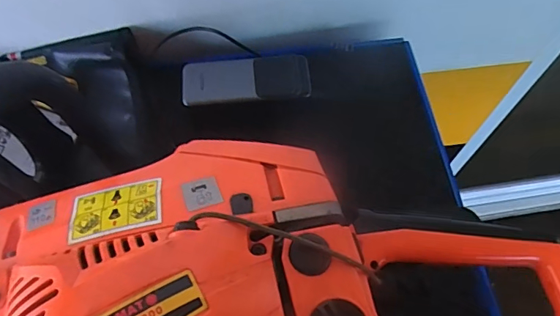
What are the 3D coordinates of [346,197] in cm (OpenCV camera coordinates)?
(7.5, 4.5, 50.1)

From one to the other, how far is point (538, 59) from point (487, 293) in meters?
0.434

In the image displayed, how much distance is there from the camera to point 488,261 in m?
0.323

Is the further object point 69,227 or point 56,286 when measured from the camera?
point 69,227

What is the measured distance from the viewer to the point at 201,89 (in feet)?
1.458

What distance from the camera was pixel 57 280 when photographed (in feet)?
0.730

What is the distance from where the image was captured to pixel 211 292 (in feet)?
0.742

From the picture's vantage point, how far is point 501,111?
2.689ft

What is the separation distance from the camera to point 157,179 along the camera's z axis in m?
0.295

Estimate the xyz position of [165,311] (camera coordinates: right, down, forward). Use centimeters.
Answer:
(-5.7, 7.6, 21.5)

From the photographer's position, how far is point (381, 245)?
1.044 feet

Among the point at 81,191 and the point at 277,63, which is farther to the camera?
the point at 277,63

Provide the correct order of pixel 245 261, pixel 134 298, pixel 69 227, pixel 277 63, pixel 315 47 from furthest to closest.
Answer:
pixel 315 47 → pixel 277 63 → pixel 69 227 → pixel 245 261 → pixel 134 298

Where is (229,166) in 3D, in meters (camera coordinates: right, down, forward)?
(-0.035, 0.006, 0.304)

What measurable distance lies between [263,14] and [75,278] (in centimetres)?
39.3

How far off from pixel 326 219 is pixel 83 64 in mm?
338

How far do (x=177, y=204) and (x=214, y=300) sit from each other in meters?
0.076

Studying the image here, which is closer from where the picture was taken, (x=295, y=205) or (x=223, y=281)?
(x=223, y=281)

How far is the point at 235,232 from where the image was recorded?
0.257 m

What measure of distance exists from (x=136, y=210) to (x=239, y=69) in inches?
8.84

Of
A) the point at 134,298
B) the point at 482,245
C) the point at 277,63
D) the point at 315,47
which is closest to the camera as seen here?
the point at 134,298

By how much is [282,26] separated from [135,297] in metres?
0.398

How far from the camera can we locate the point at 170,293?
8.65 inches
